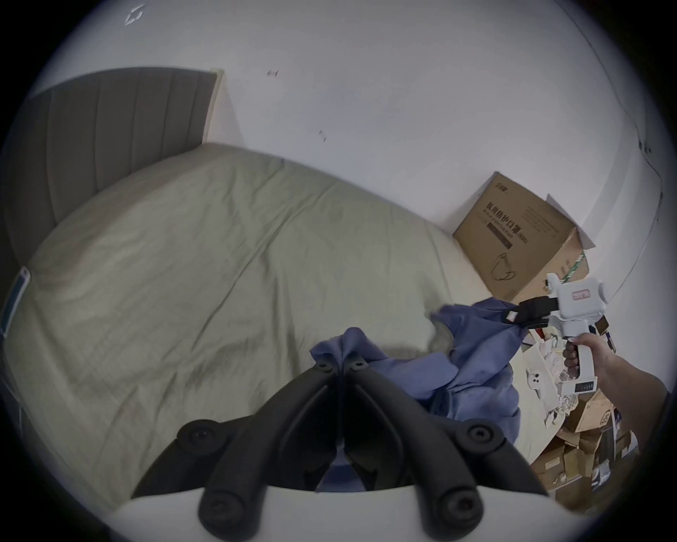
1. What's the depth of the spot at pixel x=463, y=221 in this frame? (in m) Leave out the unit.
1.043
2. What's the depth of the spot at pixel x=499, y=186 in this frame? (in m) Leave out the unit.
0.799
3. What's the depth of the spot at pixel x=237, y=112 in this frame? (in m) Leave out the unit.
0.670
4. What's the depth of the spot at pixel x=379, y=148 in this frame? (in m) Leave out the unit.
0.819
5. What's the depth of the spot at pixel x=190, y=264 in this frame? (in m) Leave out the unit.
0.265
